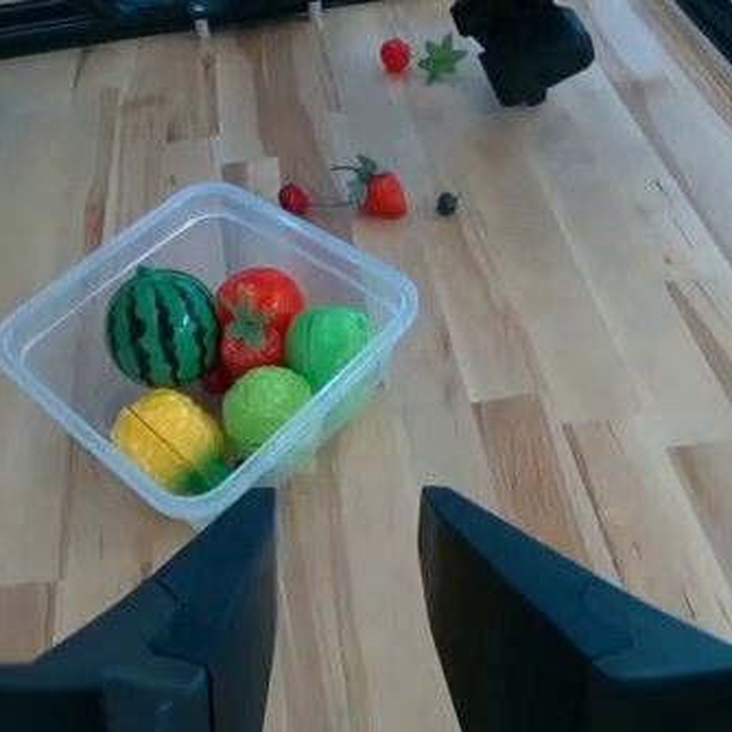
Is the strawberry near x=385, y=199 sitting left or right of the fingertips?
right
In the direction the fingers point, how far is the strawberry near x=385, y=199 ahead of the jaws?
16.4 inches
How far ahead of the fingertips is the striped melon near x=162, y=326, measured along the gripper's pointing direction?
10.4 inches
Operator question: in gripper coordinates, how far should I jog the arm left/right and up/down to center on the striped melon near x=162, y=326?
3.1 inches left, 1.7 inches down
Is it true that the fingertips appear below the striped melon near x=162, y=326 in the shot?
yes
